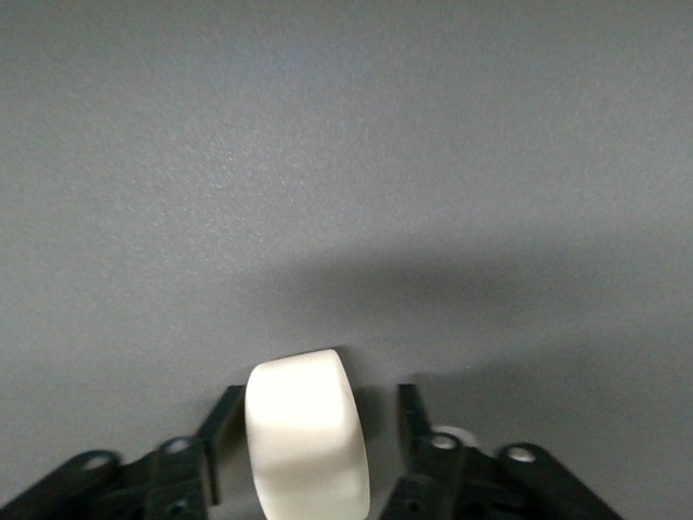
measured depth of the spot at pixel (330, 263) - 0.16 m
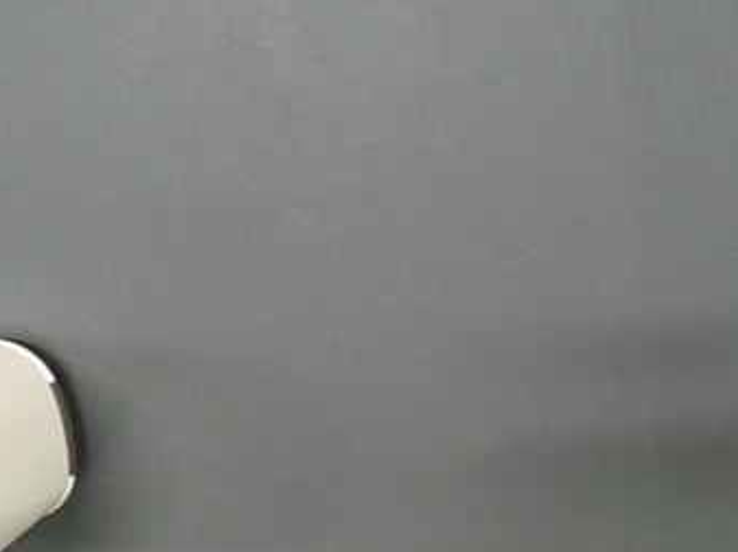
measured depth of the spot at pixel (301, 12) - 0.55 m
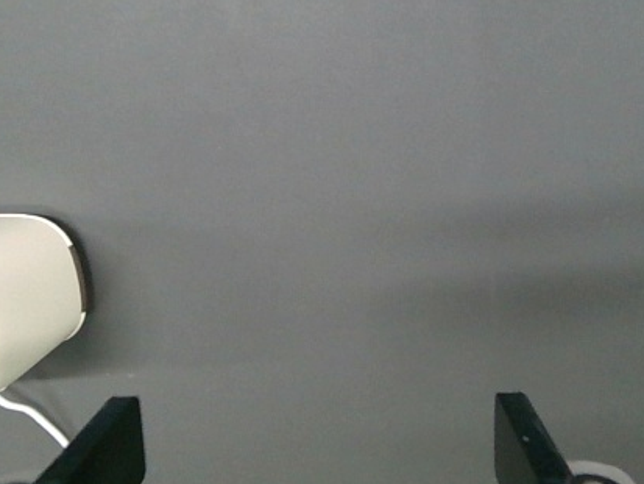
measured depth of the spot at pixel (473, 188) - 0.55 m
